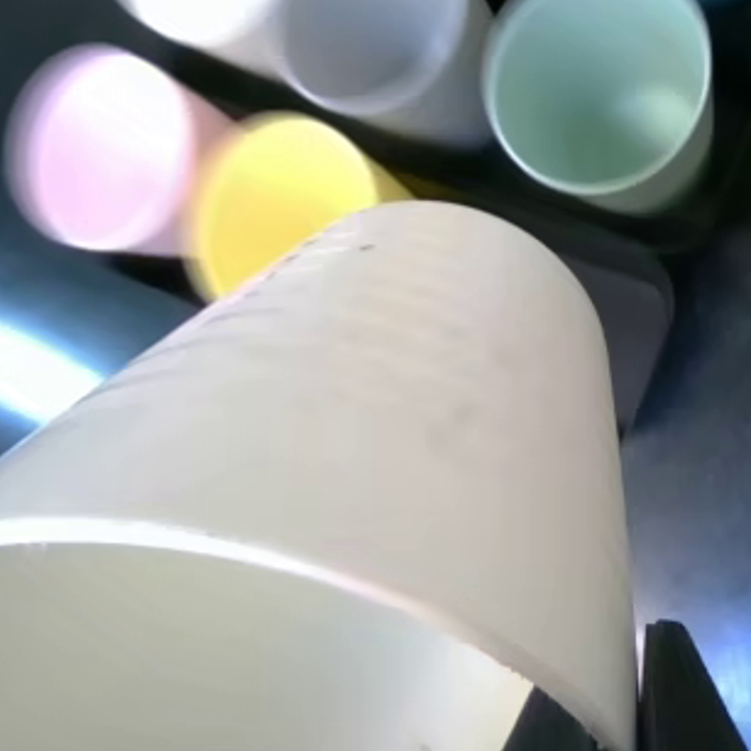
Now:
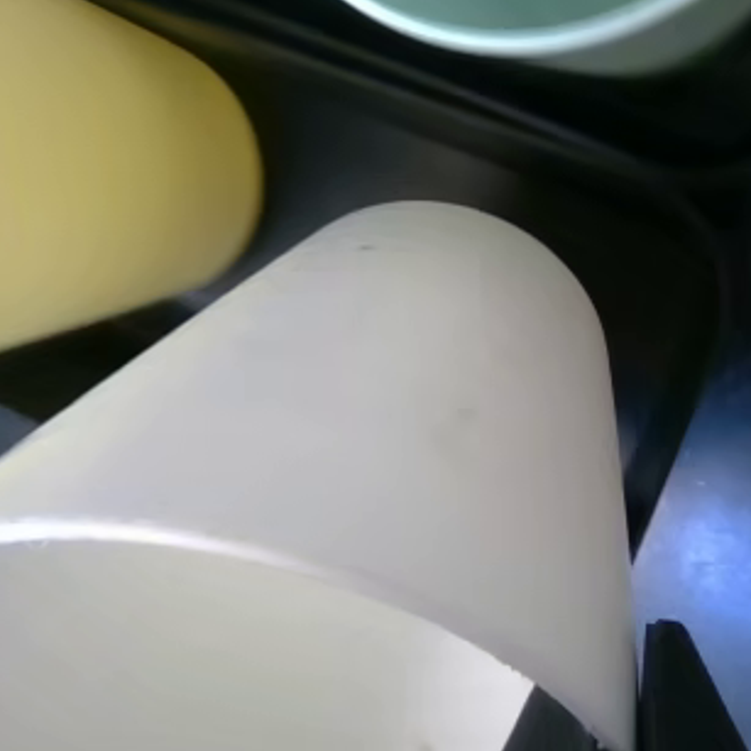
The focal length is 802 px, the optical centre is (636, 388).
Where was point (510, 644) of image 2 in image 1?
on the gripper
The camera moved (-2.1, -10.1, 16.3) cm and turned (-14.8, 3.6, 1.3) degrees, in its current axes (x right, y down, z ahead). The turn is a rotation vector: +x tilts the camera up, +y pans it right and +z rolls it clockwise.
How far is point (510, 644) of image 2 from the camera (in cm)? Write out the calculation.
Match in image 1: it moves with the camera, so can't triangulate
Depth by eye: about 6.4 cm
